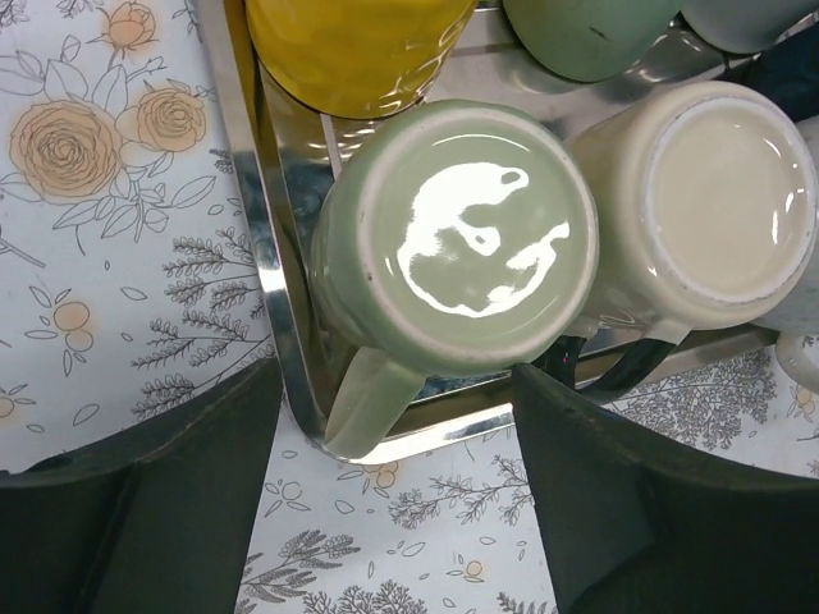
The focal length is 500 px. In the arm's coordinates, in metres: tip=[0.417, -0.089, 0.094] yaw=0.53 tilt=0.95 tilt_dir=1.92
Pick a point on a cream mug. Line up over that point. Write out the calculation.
Cream mug: at (700, 175)
Spot straight below the gripper: (394, 372)
Gap right in the picture ≈ 0.098 m
Gap up in the picture ≈ 0.064 m
Picture right, in the arm's axes = (cos(yaw), sin(yaw)) = (cos(0.53), sin(0.53)) = (0.863, 0.506)
Picture up, in the arm's axes = (-sin(yaw), cos(yaw)) = (-0.506, 0.863)
Move = gap right × picture right + gap up × picture up = 0.098 × (0.863, 0.506) + 0.064 × (-0.506, 0.863) = (0.052, 0.105) m
Target = tip + move = (0.417, -0.089) + (0.052, 0.105) = (0.469, 0.016) m
Distance to move = √(0.052² + 0.105²) = 0.117 m
Lined up already (within 0.02 m)? 0.117 ≥ 0.02, so no
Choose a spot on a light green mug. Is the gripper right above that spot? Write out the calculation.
Light green mug: at (453, 255)
Spot straight below the gripper: (394, 372)
Gap right in the picture ≈ 0.013 m
Gap up in the picture ≈ 0.033 m
Picture right, in the arm's axes = (cos(yaw), sin(yaw)) = (cos(0.53), sin(0.53)) = (0.863, 0.506)
Picture up, in the arm's axes = (-sin(yaw), cos(yaw)) = (-0.506, 0.863)
Move = gap right × picture right + gap up × picture up = 0.013 × (0.863, 0.506) + 0.033 × (-0.506, 0.863) = (-0.005, 0.035) m
Target = tip + move = (0.417, -0.089) + (-0.005, 0.035) = (0.412, -0.054) m
Distance to move = √((-0.005)² + 0.035²) = 0.035 m
Lined up (within 0.02 m)? 0.035 ≥ 0.02, so no
